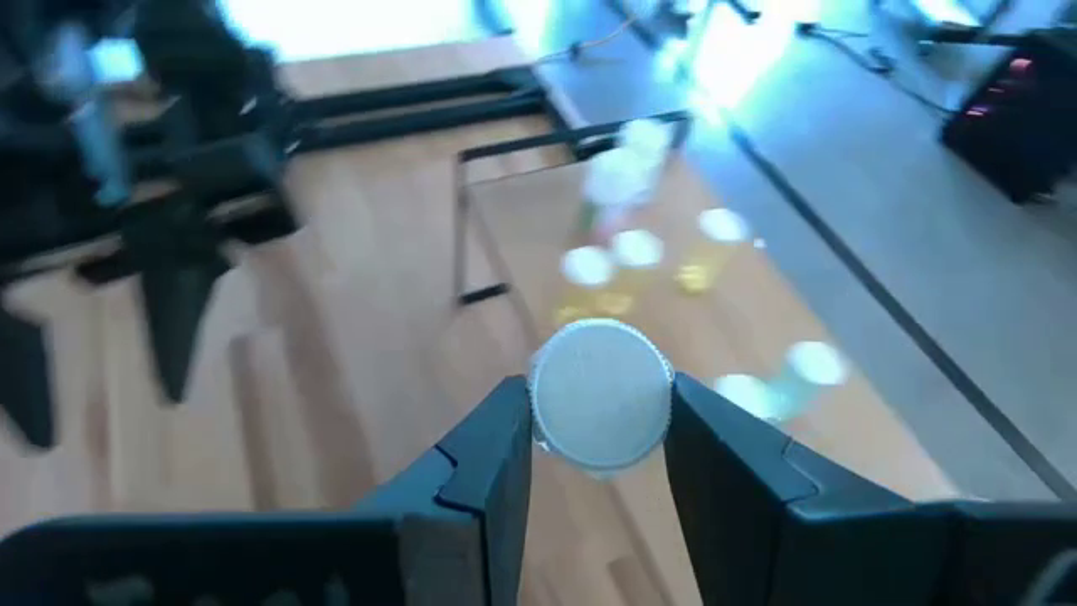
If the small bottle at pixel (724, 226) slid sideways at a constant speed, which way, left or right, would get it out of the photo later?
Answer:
Left
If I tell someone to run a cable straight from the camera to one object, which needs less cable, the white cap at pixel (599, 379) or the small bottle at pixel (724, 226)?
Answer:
The white cap
